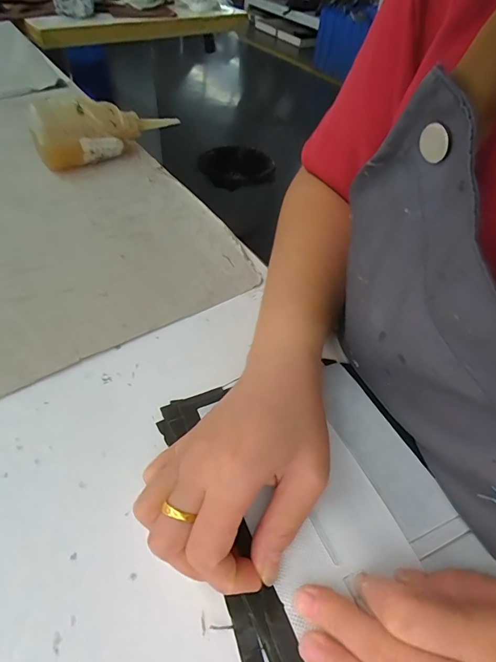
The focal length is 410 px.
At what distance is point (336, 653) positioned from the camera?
0.555 feet

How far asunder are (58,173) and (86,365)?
29.0 cm

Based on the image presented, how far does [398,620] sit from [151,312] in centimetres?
24.5

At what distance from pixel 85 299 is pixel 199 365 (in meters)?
0.11

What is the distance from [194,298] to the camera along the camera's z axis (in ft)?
1.08

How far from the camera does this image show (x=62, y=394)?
0.27 m

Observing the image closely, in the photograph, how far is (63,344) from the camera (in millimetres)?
291

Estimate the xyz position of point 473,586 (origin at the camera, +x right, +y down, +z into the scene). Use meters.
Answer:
(0.099, 0.112, 0.180)

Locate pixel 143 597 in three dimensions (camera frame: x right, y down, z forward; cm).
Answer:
(-5.1, 12.9, 19.9)

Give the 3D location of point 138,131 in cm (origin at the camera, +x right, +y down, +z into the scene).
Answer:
(-13.0, -23.5, 48.3)

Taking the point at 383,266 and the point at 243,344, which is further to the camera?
the point at 243,344

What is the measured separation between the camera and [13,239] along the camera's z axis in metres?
0.38

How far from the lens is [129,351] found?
293 mm

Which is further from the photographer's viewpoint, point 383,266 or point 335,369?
point 335,369

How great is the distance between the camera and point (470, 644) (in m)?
0.15

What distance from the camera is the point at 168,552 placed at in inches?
7.16

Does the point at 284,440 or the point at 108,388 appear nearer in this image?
the point at 284,440

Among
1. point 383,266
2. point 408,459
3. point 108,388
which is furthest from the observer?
point 108,388

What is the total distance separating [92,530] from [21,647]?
0.05 meters

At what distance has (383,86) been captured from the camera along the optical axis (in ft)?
0.72

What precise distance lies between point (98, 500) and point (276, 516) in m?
0.10

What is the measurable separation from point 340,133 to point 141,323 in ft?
0.64

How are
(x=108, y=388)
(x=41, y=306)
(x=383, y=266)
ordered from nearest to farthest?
1. (x=383, y=266)
2. (x=108, y=388)
3. (x=41, y=306)
